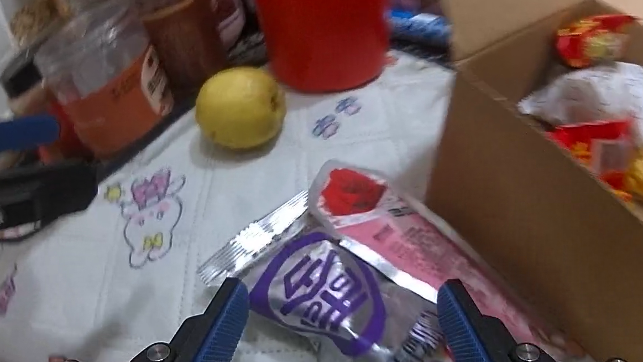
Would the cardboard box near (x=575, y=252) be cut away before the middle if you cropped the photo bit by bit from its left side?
No
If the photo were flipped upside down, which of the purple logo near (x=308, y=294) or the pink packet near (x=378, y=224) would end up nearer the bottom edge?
The pink packet
